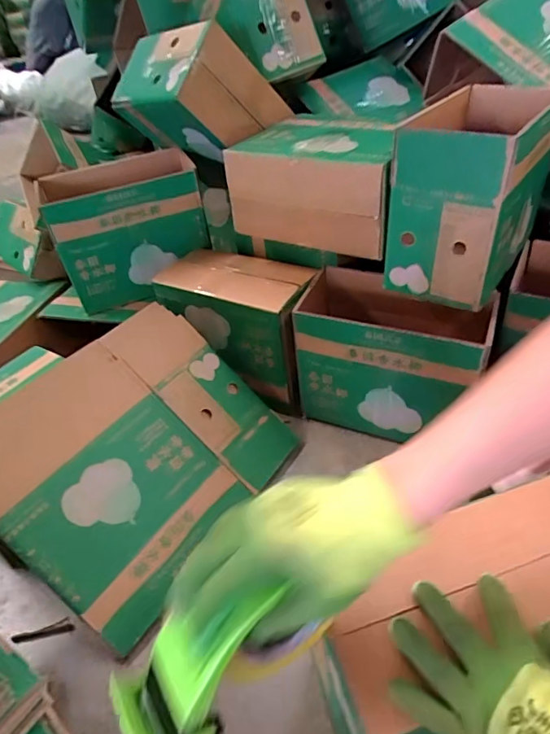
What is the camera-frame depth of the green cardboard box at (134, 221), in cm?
92.0
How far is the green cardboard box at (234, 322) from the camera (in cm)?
87.6
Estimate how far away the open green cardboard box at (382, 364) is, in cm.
77.2
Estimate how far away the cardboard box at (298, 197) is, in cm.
77.3
